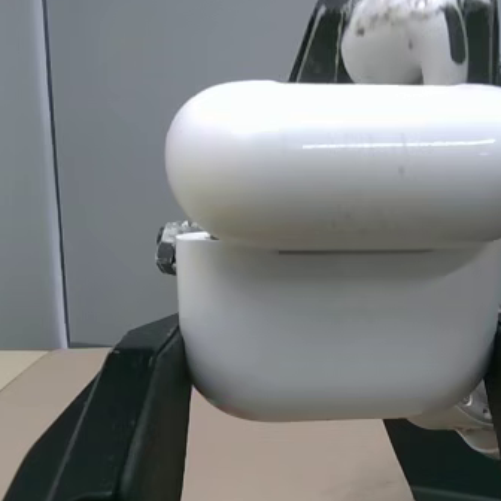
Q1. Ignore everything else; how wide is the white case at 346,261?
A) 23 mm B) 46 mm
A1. B)

